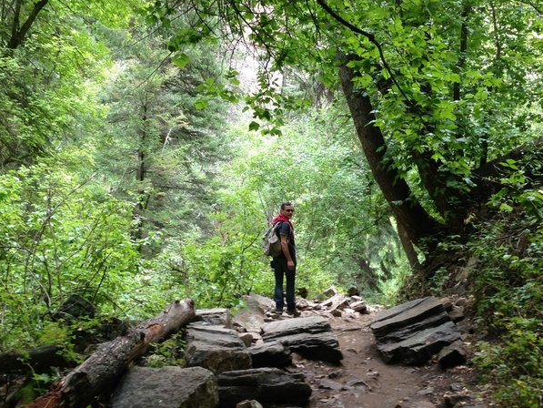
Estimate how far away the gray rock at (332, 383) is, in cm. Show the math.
Endpoints: (318, 382), (345, 388)
Real size ≈ 33.9 cm
Size in the image = sqrt((345 - 318)^2 + (388 - 382)^2) = 28 px
Focal length ≈ 490 px
Depth = focal length * real size / size in the image = 490 * 33.9 / 28 = 593.2 cm
